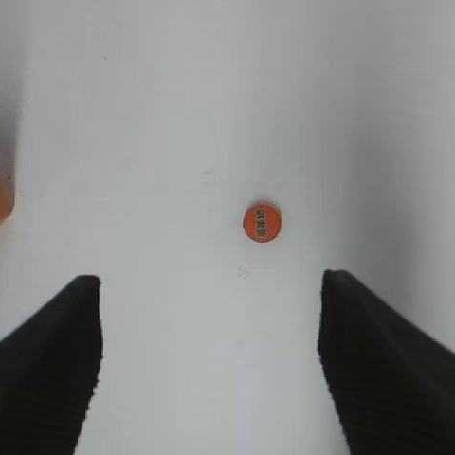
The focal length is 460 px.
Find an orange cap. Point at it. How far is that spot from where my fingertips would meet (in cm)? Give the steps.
Where the fingertips would meet: at (212, 308), depth ~ 12.1 cm
Orange cap: at (263, 218), depth ~ 34.8 cm
Forward = object depth - fingertip depth = 34.8 - 12.1 = 22.7 cm
Right of the fingertips ~ 3.7 cm
Down from the fingertips ~ -2.0 cm
Total distance = sqrt(forward**2 + right**2 + down**2) = sqrt(22.7**2 + 3.7**2 + (-2.0)**2) = 23.1 cm
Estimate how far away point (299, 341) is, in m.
0.350
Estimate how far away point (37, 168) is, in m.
0.390
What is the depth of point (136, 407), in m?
0.367
